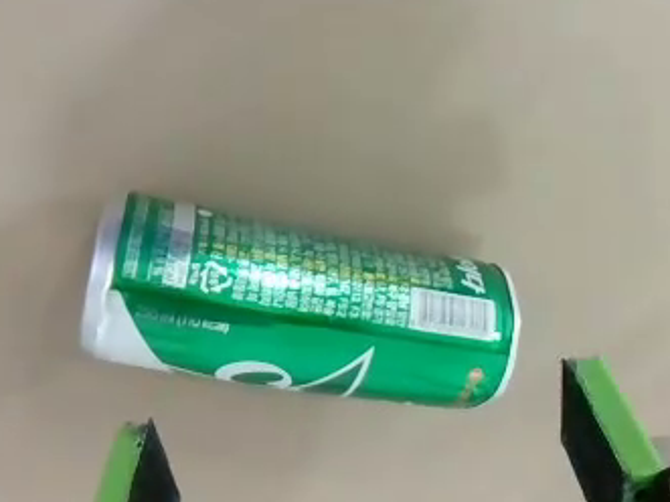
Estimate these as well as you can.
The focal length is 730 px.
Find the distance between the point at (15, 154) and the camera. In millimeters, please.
about 222 millimeters
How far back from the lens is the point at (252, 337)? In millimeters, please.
about 205 millimeters
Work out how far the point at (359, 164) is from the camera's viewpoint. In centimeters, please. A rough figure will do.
about 25 centimeters
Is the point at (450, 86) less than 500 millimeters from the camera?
yep
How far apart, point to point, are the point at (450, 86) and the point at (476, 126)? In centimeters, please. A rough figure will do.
about 2 centimeters
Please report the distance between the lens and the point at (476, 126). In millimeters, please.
about 254 millimeters
